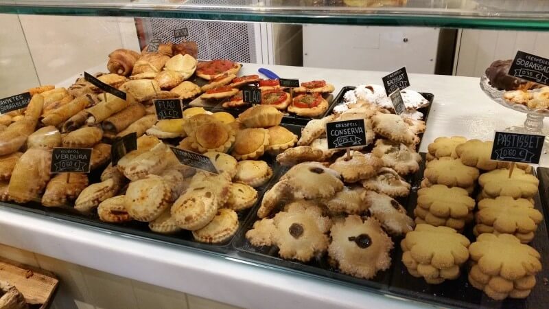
the sugar-dusted pastry at (294, 233) range from camera - 37.4 inches
closest between the price tag at (517, 147) and the mini pizza at (216, 69) - the price tag
depth order the spot at pixel (93, 40) vs the spot at pixel (390, 169) - farther - the spot at pixel (93, 40)
